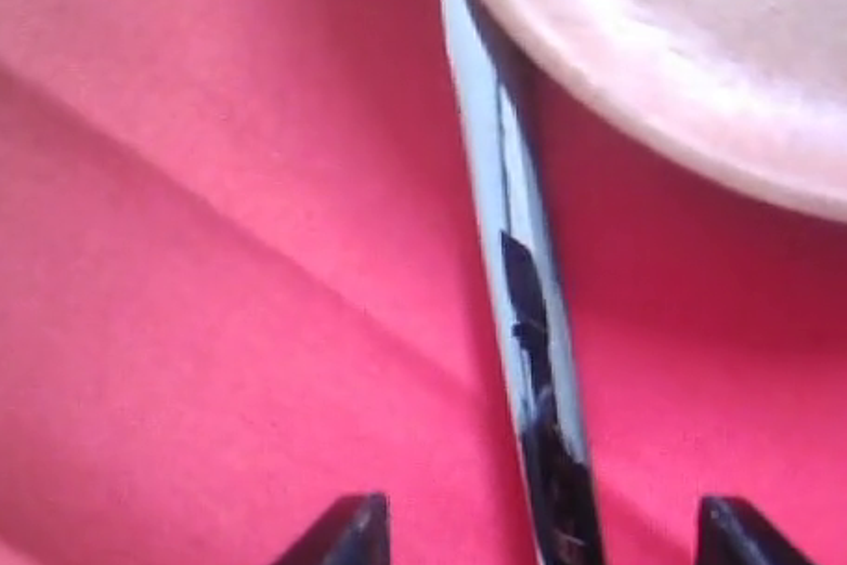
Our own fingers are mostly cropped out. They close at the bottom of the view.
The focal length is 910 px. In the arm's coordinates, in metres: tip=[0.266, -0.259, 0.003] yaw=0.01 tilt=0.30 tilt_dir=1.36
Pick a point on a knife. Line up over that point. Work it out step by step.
Knife: at (508, 229)
Spot straight below the gripper: (544, 533)
Error right in the picture ≈ -0.005 m
Error up in the picture ≈ 0.044 m
Picture right, in the arm's axes = (cos(yaw), sin(yaw)) = (cos(0.01), sin(0.01)) = (1.000, 0.010)
Picture up, in the arm's axes = (-sin(yaw), cos(yaw)) = (-0.010, 1.000)
Move = error right × picture right + error up × picture up = -0.005 × (1.000, 0.010) + 0.044 × (-0.010, 1.000) = (-0.005, 0.044) m
Target = tip + move = (0.266, -0.259) + (-0.005, 0.044) = (0.261, -0.215) m
Distance to move = √((-0.005)² + 0.044²) = 0.044 m
Already lined up (within 0.02 m)? 0.044 ≥ 0.02, so no
